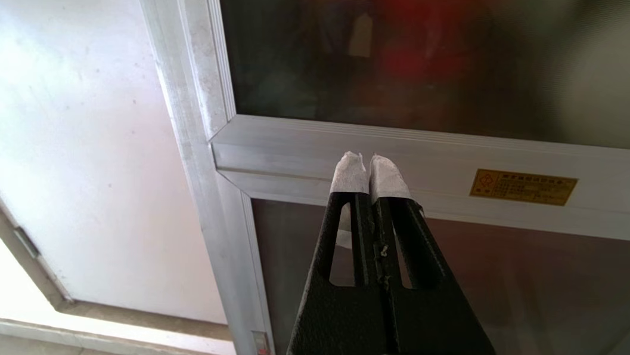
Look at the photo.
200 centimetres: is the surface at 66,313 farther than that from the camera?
No.
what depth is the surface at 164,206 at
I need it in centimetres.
80 centimetres.
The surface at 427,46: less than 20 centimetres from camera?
No.
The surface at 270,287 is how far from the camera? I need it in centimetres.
52 centimetres.
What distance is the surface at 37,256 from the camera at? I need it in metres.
1.01 metres.
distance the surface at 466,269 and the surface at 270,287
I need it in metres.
0.25 metres.
